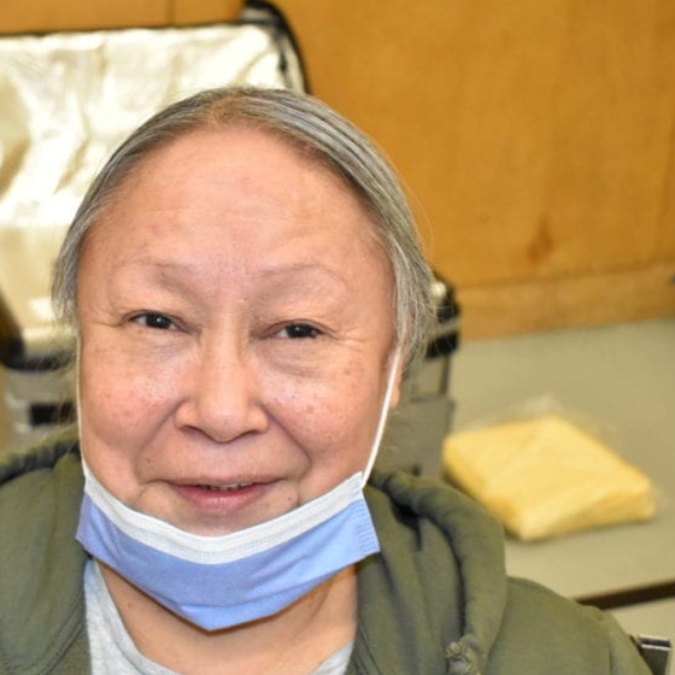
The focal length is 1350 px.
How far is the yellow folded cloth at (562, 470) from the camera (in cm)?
249.4
